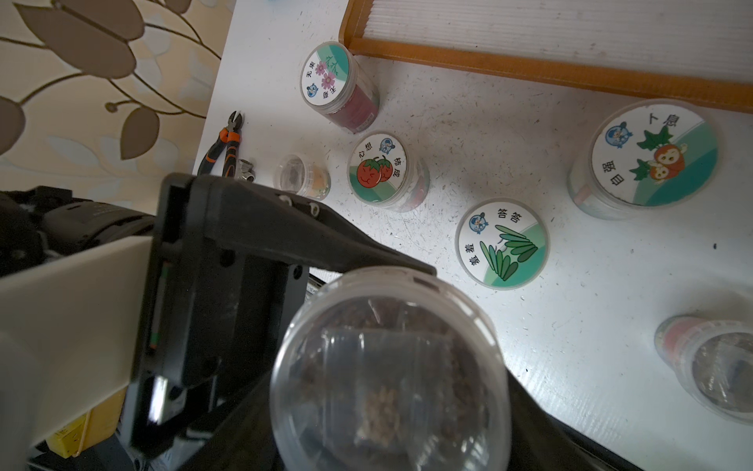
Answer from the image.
Query: Compute the x-y correction (end-effector frame, no approach) needed to point the gripper at the container at column 338, row 90. Measure in cm.
Result: 5.9 centimetres left / 8.7 centimetres up.
Query: The container at column 338, row 90 — how far ahead of the fingertips along the approach axis in cm?
Result: Approx. 31.1 centimetres.
Query: vertical gripper-frame offset to the tomato jar at column 388, row 175 in cm?
Result: 0.6 centimetres up.
Query: Question for the scene: gripper goes 54 centimetres ahead in its facing direction — is the tomato jar at column 388, row 175 still beyond it?
Result: No.
